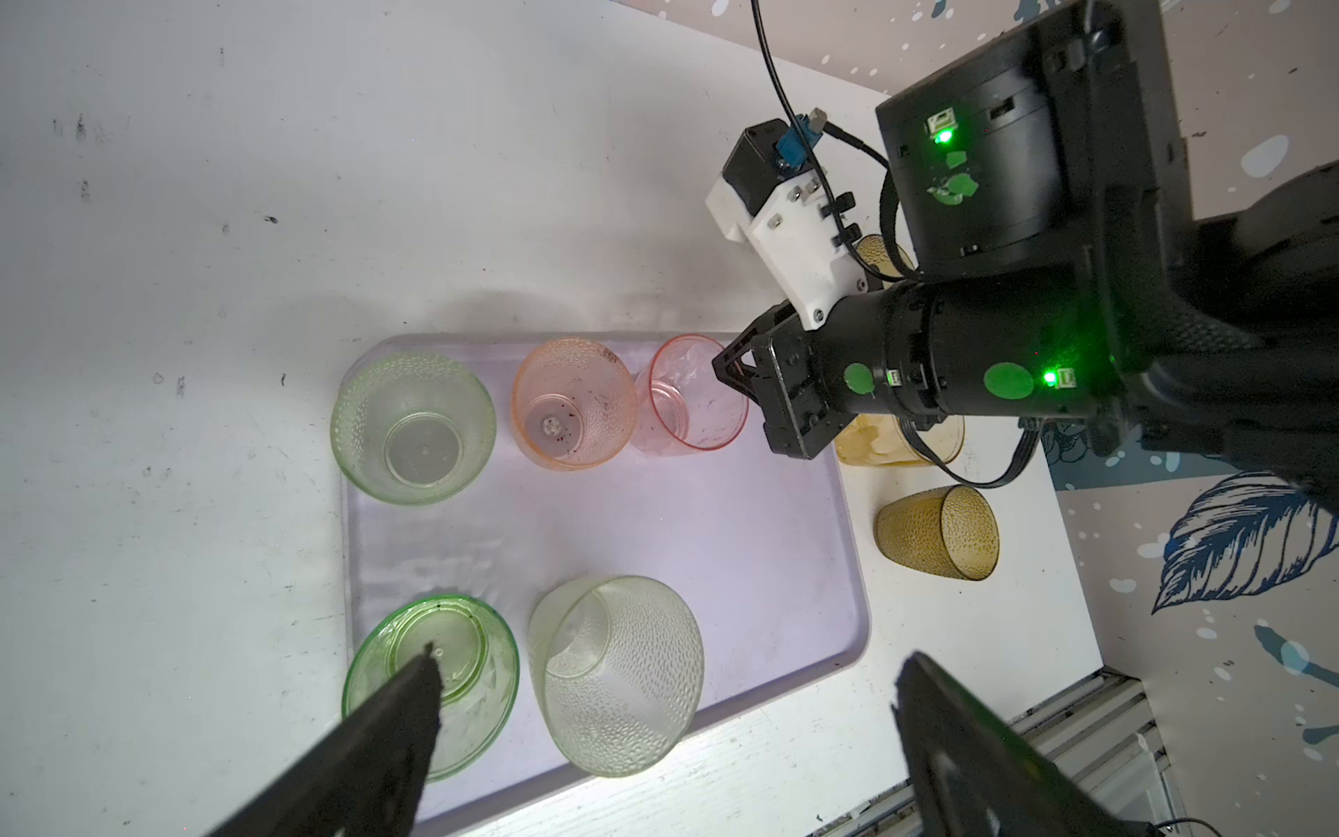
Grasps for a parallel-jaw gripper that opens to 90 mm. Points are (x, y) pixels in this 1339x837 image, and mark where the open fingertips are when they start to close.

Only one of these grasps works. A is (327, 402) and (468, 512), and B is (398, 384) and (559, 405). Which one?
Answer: A

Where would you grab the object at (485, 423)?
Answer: [[325, 458], [499, 466]]

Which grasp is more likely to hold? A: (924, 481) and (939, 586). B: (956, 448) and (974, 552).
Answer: A

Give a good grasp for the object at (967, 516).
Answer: [[929, 477], [945, 589]]

